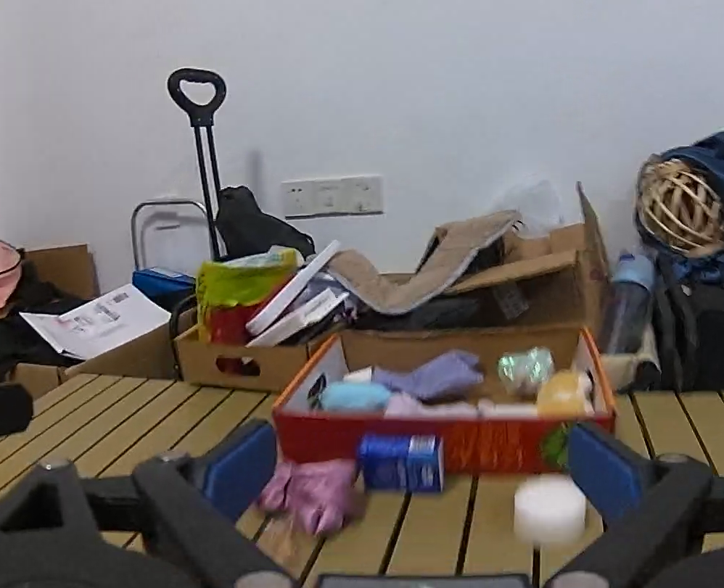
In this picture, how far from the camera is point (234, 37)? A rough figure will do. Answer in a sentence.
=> That's 123 cm.
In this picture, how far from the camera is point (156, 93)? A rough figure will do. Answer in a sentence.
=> That's 133 cm.
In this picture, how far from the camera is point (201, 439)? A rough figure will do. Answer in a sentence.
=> That's 61 cm.
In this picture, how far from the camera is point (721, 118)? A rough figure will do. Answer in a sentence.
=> That's 92 cm.
